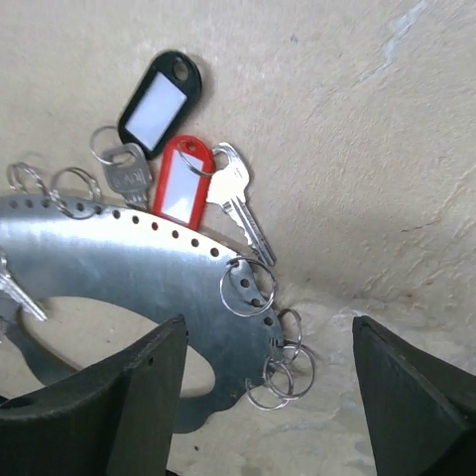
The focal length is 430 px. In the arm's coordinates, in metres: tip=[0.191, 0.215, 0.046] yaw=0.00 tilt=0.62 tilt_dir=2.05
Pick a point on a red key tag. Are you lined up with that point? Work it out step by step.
Red key tag: at (187, 169)
Spot straight below the gripper: (296, 286)
Offset right in the image ≈ -0.043 m
Offset up in the image ≈ 0.048 m
Image right, in the arm's axes = (cos(yaw), sin(yaw)) = (cos(0.00), sin(0.00)) = (1.000, 0.000)
Image up, in the arm's axes = (-sin(yaw), cos(yaw)) = (0.000, 1.000)
Move = offset right · image right + offset up · image up = -0.043 · (1.000, 0.000) + 0.048 · (0.000, 1.000) = (-0.043, 0.048) m
New position = tip + move = (0.191, 0.215) + (-0.043, 0.048) = (0.148, 0.263) m
Length of the move = √((-0.043)² + 0.048²) = 0.064 m
Lined up (within 0.02 m)? 0.064 ≥ 0.02, so no
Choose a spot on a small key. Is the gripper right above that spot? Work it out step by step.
Small key: at (231, 178)
Spot straight below the gripper: (296, 286)
Offset right in the image ≈ -0.026 m
Offset up in the image ≈ 0.044 m
Image right, in the arm's axes = (cos(yaw), sin(yaw)) = (cos(0.00), sin(0.00)) = (1.000, 0.000)
Image up, in the arm's axes = (-sin(yaw), cos(yaw)) = (0.000, 1.000)
Move = offset right · image right + offset up · image up = -0.026 · (1.000, 0.000) + 0.044 · (0.000, 1.000) = (-0.026, 0.044) m
New position = tip + move = (0.191, 0.215) + (-0.026, 0.044) = (0.165, 0.259) m
Length of the move = √((-0.026)² + 0.044²) = 0.051 m
Lined up (within 0.02 m)? 0.051 ≥ 0.02, so no
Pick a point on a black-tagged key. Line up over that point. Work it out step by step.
Black-tagged key: at (167, 94)
Spot straight below the gripper: (296, 286)
Offset right in the image ≈ -0.050 m
Offset up in the image ≈ 0.076 m
Image right, in the arm's axes = (cos(yaw), sin(yaw)) = (cos(0.00), sin(0.00)) = (1.000, 0.000)
Image up, in the arm's axes = (-sin(yaw), cos(yaw)) = (0.000, 1.000)
Move = offset right · image right + offset up · image up = -0.050 · (1.000, 0.000) + 0.076 · (0.000, 1.000) = (-0.050, 0.076) m
New position = tip + move = (0.191, 0.215) + (-0.050, 0.076) = (0.141, 0.291) m
Length of the move = √((-0.050)² + 0.076²) = 0.091 m
Already lined up (within 0.02 m)? 0.091 ≥ 0.02, so no
